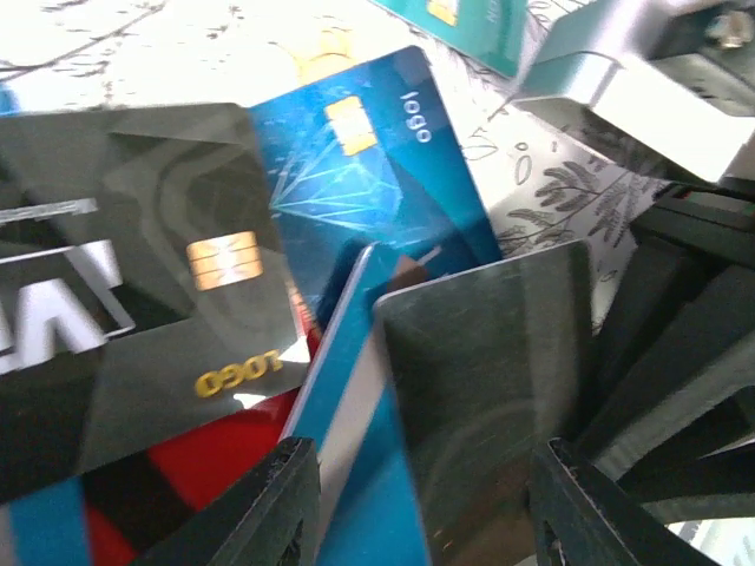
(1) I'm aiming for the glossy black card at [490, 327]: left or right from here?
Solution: Right, I think.
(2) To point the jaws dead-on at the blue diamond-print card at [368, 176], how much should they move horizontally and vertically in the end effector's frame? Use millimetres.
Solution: Aligning the claw with the blue diamond-print card at [368, 176] in gripper coordinates takes 13 millimetres to the left and 45 millimetres up.
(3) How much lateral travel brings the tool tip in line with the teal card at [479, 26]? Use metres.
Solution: Just about 0.013 metres to the right.
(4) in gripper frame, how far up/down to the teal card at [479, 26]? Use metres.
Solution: The up/down move of the end effector in its own frame that lines it up with the teal card at [479, 26] is 0.076 metres up.
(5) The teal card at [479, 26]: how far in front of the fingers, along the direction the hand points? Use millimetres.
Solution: Estimated 70 millimetres.
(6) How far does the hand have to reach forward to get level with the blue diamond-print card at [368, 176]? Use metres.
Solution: 0.037 metres in the pointing direction.
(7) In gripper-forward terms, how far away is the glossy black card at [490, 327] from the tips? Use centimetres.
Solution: 3.2 centimetres along the approach axis.
